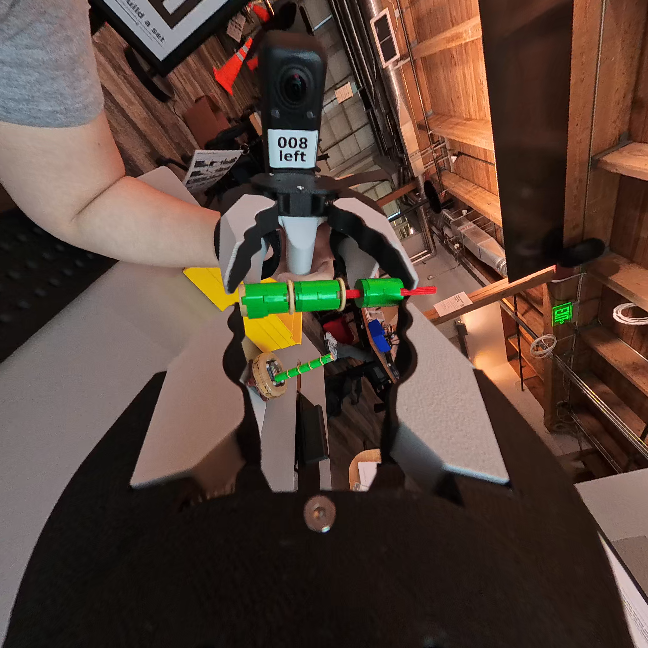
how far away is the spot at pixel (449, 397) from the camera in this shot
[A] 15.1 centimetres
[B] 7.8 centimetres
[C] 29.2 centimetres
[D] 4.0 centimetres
B
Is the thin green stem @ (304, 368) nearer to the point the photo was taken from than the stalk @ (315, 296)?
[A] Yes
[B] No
B
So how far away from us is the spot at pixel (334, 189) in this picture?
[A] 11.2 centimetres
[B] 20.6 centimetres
B
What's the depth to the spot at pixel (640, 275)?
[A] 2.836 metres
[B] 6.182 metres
A
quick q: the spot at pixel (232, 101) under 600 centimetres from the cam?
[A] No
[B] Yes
B
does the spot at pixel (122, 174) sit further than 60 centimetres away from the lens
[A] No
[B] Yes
A
